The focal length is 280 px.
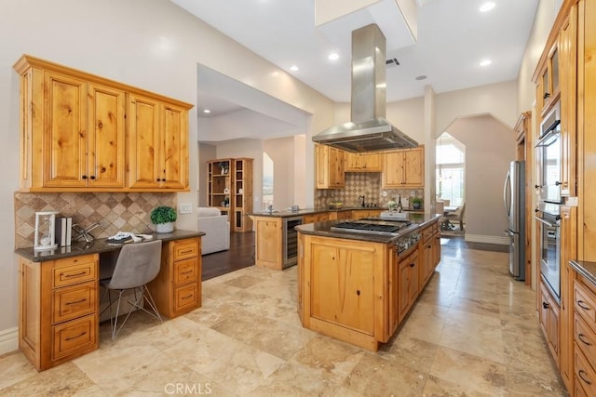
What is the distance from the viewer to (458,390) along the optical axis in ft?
5.94

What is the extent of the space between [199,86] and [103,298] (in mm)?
3162

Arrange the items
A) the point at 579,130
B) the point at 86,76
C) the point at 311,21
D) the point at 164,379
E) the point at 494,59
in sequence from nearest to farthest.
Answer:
the point at 579,130 → the point at 164,379 → the point at 86,76 → the point at 311,21 → the point at 494,59

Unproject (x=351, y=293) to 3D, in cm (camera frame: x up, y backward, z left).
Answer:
(-80, -234, -45)

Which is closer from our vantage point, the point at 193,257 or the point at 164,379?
the point at 164,379

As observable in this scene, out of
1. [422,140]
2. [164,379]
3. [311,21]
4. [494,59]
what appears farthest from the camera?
[422,140]

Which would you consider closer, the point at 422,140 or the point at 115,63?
the point at 115,63

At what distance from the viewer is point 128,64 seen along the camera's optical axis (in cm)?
284

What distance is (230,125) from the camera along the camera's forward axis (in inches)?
314

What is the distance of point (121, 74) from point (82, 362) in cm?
257

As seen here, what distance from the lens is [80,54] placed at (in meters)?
2.52

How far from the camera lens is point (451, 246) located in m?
6.41

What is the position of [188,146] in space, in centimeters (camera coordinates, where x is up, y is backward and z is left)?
(60, -321, 126)

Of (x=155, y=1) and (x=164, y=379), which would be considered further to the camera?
(x=155, y=1)

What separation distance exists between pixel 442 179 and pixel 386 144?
982cm

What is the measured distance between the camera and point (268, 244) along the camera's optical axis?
4809 millimetres

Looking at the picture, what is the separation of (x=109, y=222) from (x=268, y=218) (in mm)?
2462

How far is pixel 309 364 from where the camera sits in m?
2.07

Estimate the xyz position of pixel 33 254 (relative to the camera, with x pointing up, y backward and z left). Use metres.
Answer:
(-0.41, -2.02, 1.93)

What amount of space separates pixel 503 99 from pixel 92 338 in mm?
7095

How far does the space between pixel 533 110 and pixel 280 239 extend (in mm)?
3940

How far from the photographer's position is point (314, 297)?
101 inches

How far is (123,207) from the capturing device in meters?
2.87
